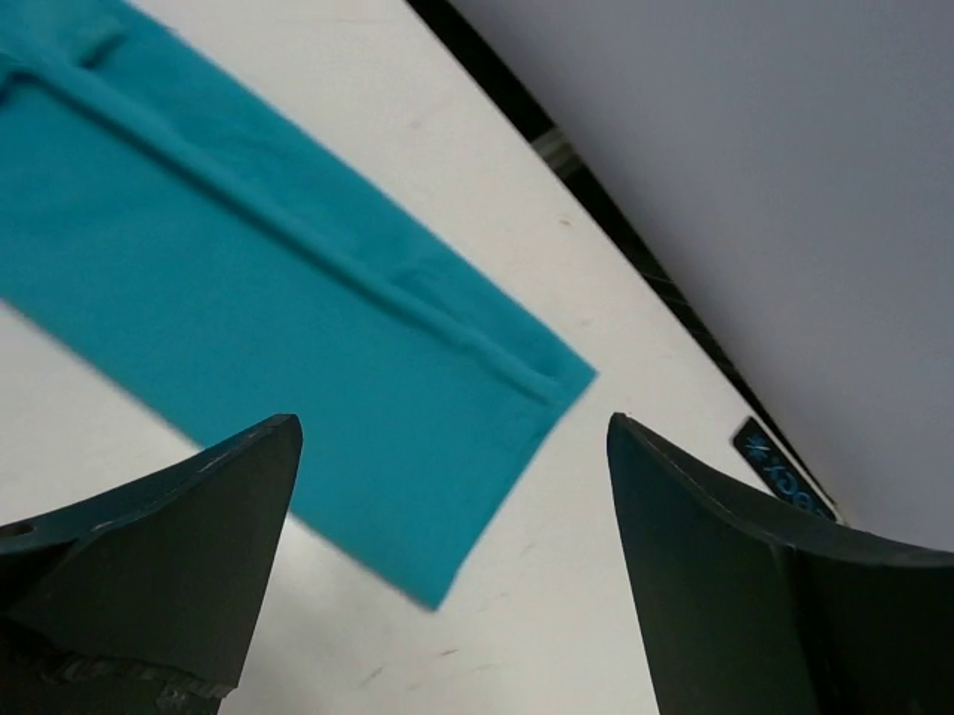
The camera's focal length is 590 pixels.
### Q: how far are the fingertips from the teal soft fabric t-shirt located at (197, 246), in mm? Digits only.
277

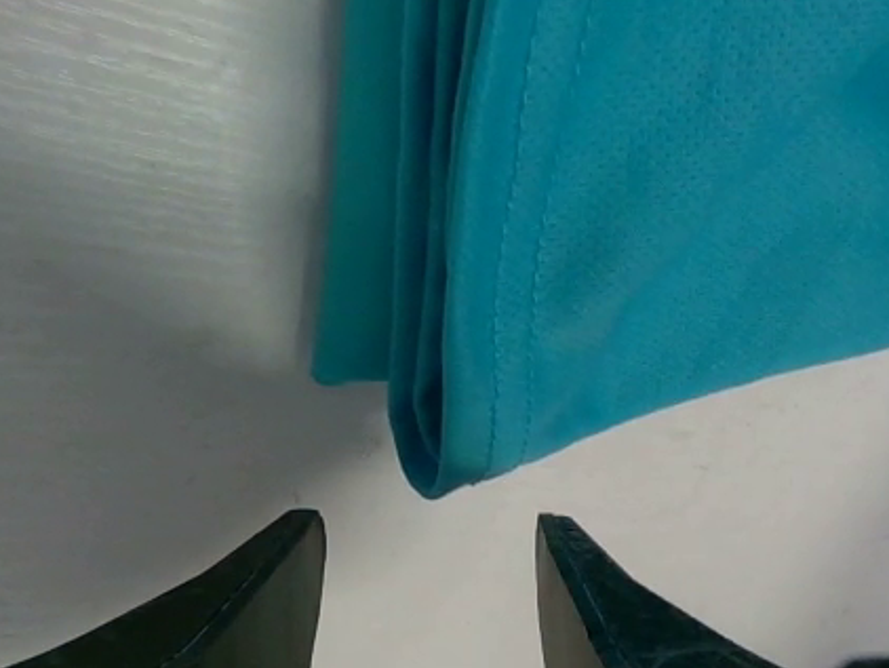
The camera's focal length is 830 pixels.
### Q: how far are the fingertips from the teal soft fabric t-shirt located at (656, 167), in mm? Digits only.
72

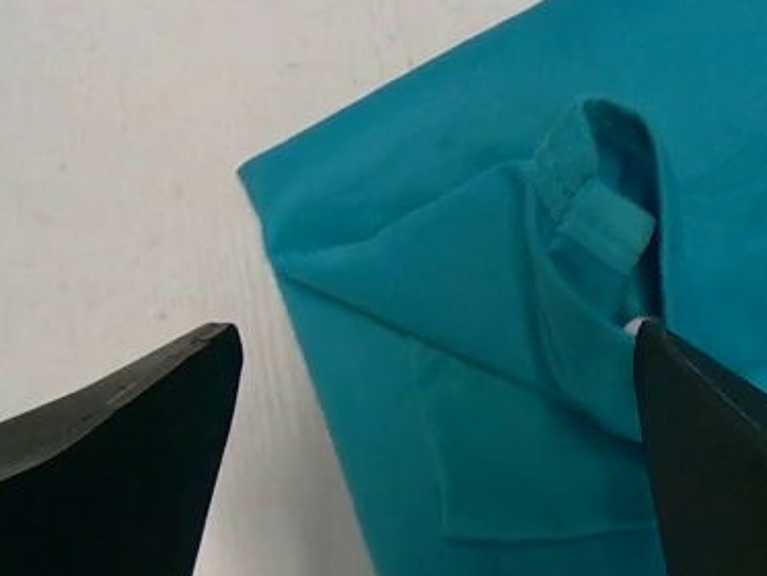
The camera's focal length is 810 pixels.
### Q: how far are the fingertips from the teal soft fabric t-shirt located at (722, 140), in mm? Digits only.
106

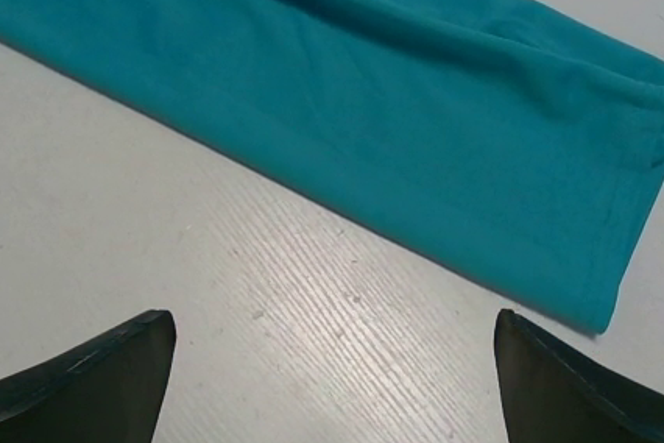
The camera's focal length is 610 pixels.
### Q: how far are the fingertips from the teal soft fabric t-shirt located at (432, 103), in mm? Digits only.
268

